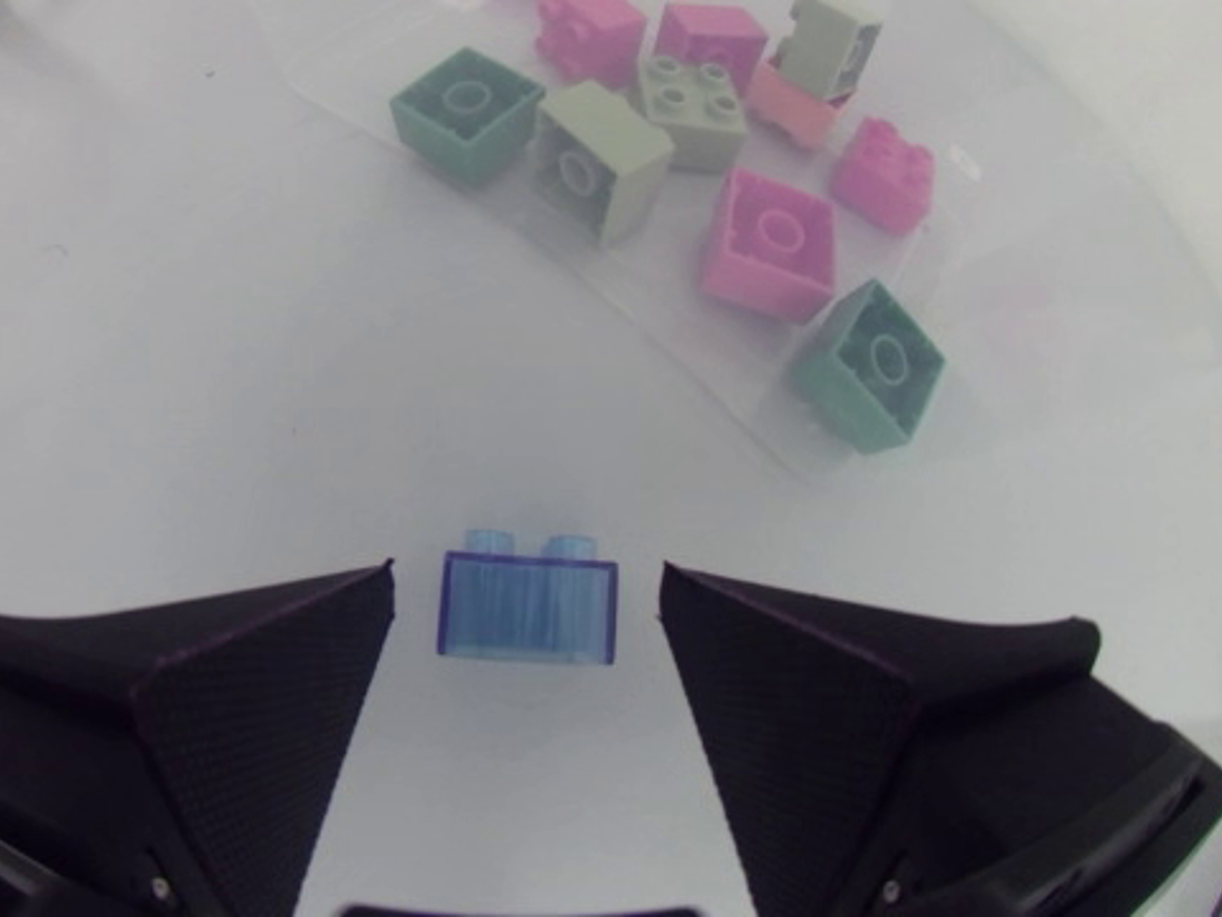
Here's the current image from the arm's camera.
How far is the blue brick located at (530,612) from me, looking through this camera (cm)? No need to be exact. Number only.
10
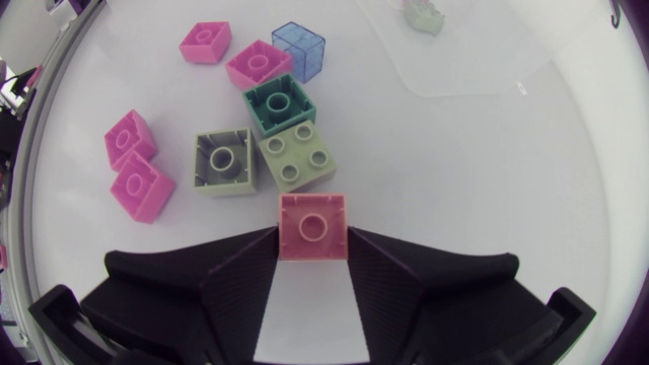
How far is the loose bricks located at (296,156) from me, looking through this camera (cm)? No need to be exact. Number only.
12
